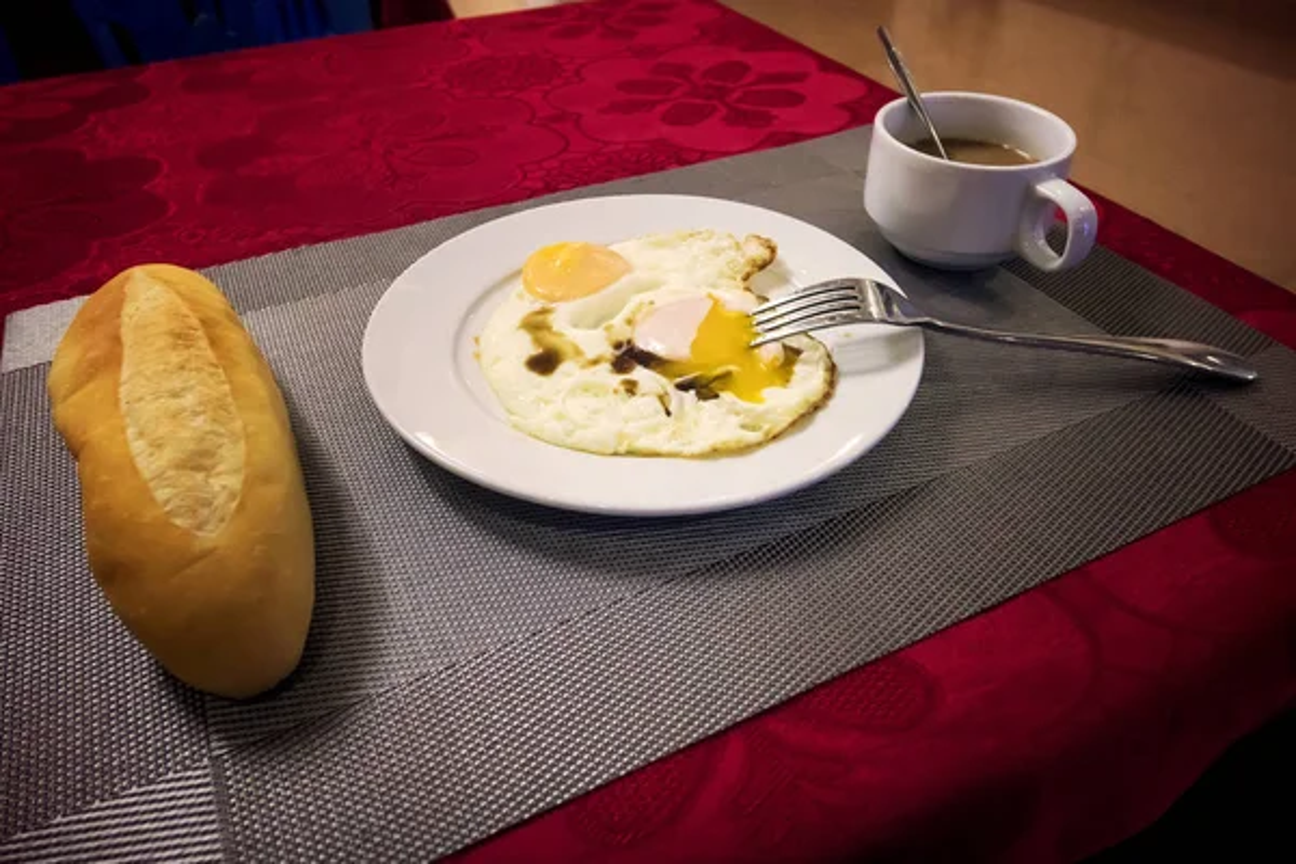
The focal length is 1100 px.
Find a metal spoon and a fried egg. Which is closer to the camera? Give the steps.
Metal spoon: pixel (910, 87), depth ≈ 53.4 cm
Fried egg: pixel (646, 348), depth ≈ 44.4 cm
Comparison: 44.4 < 53.4
Answer: fried egg
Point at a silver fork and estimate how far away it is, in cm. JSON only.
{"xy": [903, 314], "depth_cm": 44.3}
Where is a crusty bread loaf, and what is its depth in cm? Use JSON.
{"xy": [189, 480], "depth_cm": 34.4}
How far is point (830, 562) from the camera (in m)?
0.378
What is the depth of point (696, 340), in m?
0.443
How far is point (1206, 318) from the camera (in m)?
0.492
